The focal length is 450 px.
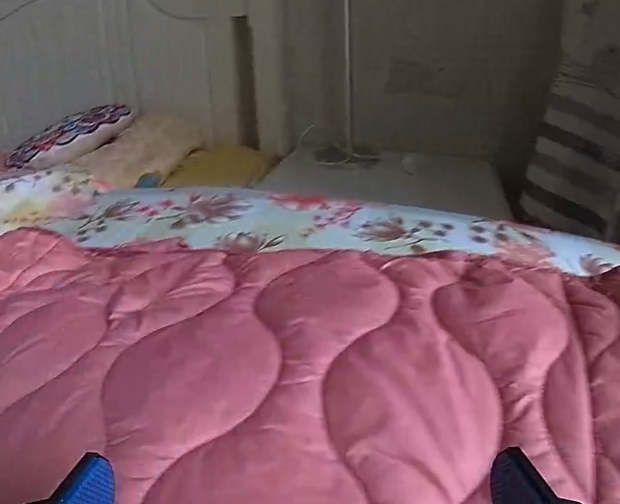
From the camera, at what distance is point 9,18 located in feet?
3.663

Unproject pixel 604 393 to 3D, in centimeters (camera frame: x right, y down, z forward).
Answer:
(15.5, 6.7, 19.1)

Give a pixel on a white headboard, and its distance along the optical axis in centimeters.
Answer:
(97, 45), 112.5 centimeters

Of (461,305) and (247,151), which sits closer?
(461,305)

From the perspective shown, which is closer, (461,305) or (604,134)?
(461,305)

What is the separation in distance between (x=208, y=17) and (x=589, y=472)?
1179mm

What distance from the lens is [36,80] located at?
1223 millimetres

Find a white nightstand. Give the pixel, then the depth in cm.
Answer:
[411,177], 94.5 cm

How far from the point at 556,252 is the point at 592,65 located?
0.472 meters

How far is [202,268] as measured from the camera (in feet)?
0.920

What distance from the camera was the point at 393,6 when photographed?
0.947 meters

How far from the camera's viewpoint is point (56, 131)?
98.6 cm

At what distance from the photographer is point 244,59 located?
1.066 metres

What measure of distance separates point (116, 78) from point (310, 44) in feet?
1.853

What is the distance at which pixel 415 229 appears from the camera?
0.436 m

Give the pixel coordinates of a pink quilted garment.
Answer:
(302,433)

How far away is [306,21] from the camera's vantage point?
1.016 metres

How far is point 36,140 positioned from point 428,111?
38.20 inches

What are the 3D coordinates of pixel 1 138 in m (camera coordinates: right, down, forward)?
(-1.137, -0.480, 1.374)

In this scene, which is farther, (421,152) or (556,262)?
(421,152)
